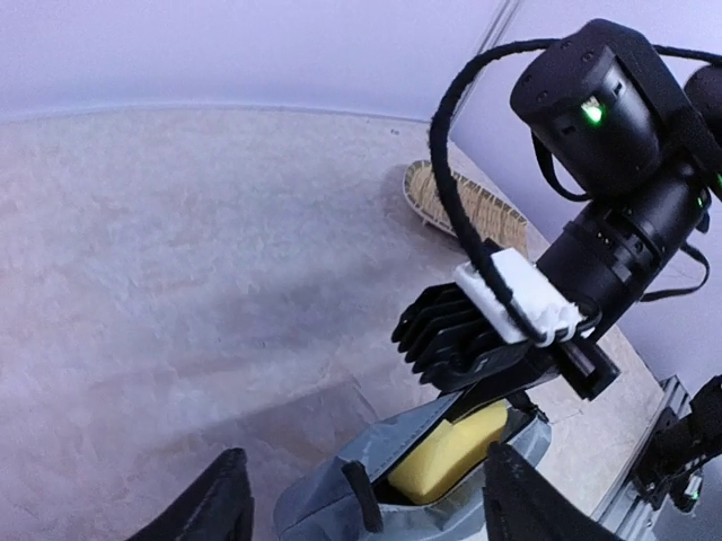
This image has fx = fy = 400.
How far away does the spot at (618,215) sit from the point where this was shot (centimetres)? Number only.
16.6

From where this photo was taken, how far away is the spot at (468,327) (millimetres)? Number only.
131

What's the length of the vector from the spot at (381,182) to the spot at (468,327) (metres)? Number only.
0.460

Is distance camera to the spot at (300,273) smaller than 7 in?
No.

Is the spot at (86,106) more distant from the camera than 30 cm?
Yes.

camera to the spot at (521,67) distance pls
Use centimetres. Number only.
70.7

